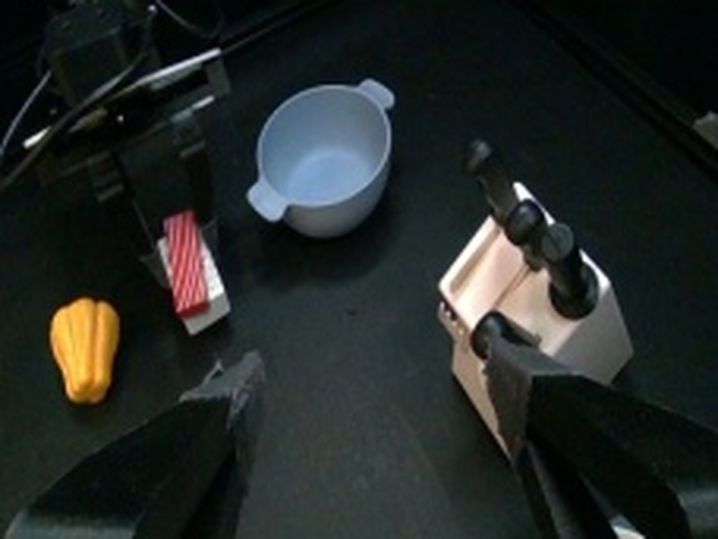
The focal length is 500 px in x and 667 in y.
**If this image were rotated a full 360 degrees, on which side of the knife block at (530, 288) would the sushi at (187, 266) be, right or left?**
left

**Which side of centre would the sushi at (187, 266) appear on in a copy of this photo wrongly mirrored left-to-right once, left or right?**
right

